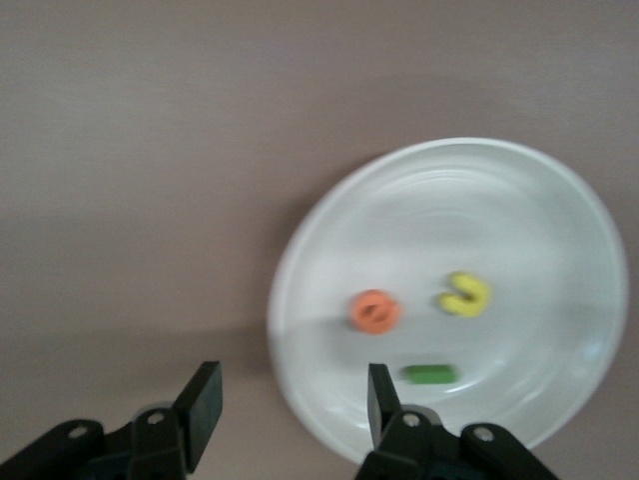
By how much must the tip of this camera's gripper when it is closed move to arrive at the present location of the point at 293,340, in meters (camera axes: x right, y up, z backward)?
(-0.005, 0.004, -0.053)

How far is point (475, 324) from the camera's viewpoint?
0.775 ft

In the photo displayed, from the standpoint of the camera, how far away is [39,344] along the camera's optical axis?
225mm

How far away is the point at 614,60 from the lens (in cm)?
21.5

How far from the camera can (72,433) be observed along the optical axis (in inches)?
4.09

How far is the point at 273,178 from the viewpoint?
0.706ft

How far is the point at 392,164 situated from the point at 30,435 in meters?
0.27

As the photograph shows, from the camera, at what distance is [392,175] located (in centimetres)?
20.4

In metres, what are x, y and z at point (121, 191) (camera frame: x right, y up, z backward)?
(-0.110, 0.028, -0.211)

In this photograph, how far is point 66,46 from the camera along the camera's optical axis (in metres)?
0.20

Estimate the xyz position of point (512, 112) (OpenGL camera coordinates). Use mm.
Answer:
(108, 73, -217)

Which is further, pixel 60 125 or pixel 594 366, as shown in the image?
pixel 594 366

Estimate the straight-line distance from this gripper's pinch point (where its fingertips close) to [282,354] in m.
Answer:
0.05

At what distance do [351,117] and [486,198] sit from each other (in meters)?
0.09

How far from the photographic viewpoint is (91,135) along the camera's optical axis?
0.20 metres

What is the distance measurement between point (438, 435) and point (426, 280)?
0.12 m

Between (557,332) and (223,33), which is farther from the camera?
(557,332)

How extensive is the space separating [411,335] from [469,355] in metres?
0.04

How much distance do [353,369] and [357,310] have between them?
1.59 inches

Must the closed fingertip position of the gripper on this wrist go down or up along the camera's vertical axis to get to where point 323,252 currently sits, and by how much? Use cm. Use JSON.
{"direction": "up", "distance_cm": 5.4}

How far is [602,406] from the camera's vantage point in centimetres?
25.8

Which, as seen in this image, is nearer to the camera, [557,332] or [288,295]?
[288,295]

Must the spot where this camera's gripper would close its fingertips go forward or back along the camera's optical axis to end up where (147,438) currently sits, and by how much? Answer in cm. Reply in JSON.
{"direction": "back", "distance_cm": 5.9}

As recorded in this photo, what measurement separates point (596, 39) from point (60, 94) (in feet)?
0.95

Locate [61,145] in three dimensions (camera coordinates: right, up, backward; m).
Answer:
(-0.139, 0.051, -0.205)
